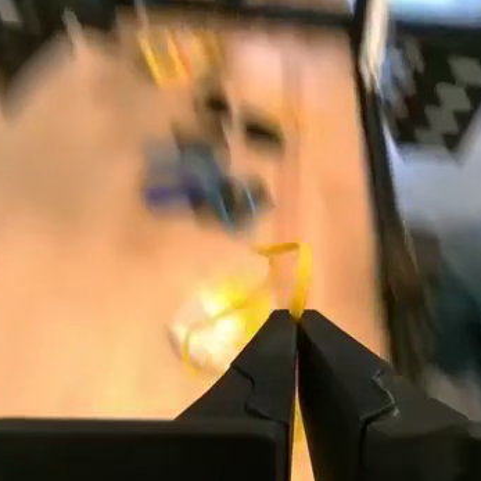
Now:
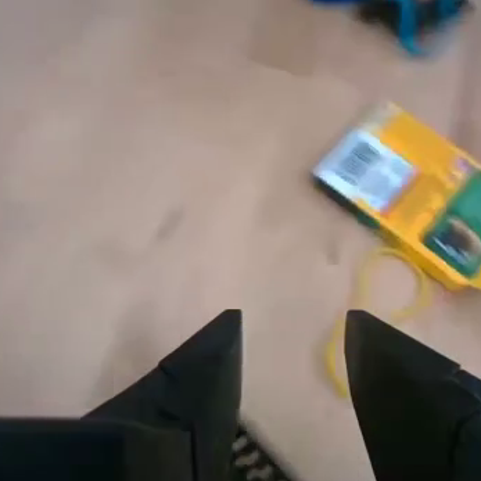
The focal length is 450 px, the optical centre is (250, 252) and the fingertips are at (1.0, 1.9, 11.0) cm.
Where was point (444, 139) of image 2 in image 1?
[261, 287]
